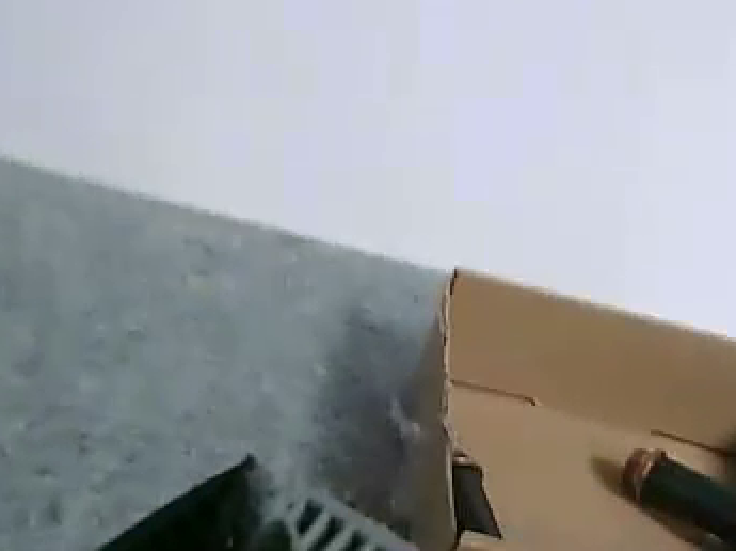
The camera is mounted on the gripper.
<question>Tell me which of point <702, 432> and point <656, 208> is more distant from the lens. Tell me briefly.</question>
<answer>point <656, 208></answer>
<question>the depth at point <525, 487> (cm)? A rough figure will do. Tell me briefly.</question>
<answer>Point <525, 487> sits about 34cm away.</answer>
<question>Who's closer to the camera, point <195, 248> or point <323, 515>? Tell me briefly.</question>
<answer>Point <323, 515> is closer to the camera.</answer>
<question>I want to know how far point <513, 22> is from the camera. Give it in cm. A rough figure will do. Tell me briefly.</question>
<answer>43cm or so.</answer>
